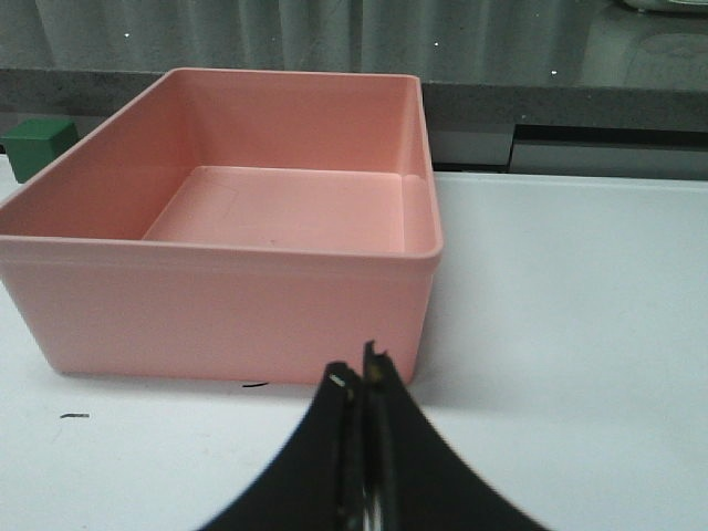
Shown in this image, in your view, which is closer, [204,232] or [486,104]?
[204,232]

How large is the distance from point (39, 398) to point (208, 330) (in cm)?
11.1

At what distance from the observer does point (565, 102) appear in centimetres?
53.8

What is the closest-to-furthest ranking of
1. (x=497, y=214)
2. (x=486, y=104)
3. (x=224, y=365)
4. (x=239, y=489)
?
(x=239, y=489) < (x=224, y=365) < (x=497, y=214) < (x=486, y=104)

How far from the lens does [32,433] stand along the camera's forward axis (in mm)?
298

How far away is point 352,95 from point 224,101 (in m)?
0.13

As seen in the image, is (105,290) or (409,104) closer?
(105,290)

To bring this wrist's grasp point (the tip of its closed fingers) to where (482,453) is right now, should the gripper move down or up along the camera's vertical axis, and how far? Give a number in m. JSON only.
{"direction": "down", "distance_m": 0.074}

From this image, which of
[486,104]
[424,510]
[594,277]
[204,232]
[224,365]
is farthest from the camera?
[486,104]

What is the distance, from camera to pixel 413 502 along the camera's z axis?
0.07 meters

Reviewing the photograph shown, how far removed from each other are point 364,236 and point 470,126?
190 millimetres

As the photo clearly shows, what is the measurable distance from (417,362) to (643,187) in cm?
35.9

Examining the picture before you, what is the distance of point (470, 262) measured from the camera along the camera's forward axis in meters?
0.44

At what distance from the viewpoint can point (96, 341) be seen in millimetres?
312

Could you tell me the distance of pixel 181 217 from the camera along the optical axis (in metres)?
0.49

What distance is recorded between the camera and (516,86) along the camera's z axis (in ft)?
1.75

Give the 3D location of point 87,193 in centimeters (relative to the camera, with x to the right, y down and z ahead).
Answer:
(-18.0, -4.1, 37.6)

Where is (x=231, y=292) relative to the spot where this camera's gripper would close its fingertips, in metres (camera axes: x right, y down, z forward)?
(-0.065, -0.011, 0.166)

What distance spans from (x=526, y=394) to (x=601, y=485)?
63 millimetres

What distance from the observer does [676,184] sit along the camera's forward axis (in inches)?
22.21

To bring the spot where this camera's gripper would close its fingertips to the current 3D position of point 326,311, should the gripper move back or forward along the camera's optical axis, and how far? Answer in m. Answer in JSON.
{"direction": "forward", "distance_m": 0.172}

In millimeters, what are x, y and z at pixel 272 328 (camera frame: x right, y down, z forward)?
(-43, 41, 298)

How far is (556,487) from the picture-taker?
27.5 cm

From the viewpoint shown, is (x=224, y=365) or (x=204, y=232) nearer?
(x=224, y=365)

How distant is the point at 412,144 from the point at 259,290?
25.8cm

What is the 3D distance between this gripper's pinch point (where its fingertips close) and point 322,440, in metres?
0.04

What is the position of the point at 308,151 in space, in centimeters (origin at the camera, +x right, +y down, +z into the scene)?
(-4.4, -10.5, 56.3)
